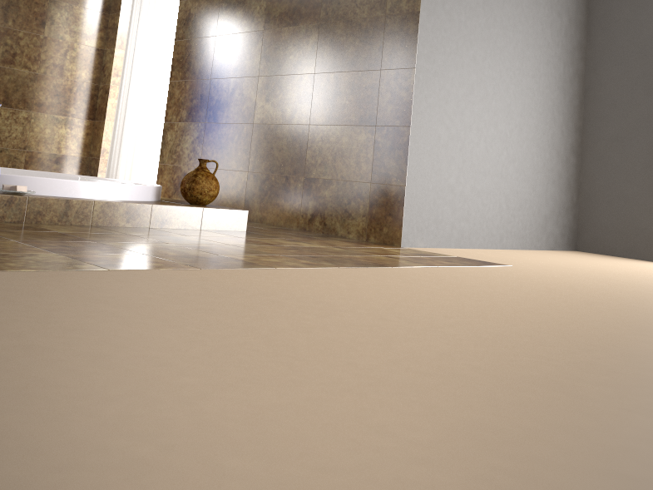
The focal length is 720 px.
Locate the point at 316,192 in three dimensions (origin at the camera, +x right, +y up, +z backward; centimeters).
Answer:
(-7, 35, -481)

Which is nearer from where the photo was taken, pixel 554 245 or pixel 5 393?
pixel 5 393

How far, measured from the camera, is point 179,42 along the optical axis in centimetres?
595

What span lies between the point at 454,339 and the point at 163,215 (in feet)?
8.08

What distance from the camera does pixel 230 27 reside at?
548 centimetres

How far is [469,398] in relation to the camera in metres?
1.21

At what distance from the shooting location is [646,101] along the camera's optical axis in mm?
5607

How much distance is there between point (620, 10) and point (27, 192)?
15.7 feet

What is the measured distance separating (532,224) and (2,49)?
472 centimetres

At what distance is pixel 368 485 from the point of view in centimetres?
83

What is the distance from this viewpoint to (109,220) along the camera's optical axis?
360 cm

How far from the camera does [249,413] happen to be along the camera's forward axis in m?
1.01

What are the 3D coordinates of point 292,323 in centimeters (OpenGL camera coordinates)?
(-8, -17, -166)

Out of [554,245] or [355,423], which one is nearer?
[355,423]

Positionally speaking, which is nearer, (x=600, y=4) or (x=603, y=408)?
(x=603, y=408)

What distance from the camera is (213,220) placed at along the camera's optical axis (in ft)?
13.4

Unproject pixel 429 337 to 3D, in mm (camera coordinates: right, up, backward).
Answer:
(226, -195, -1676)

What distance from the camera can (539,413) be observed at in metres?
1.17

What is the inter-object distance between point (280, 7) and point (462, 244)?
2121 millimetres

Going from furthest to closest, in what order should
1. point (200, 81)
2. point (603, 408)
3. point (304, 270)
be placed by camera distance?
point (200, 81)
point (304, 270)
point (603, 408)

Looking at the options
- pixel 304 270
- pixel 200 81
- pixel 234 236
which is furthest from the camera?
pixel 200 81

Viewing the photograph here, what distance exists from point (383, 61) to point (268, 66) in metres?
1.10

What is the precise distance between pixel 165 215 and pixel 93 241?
101 centimetres
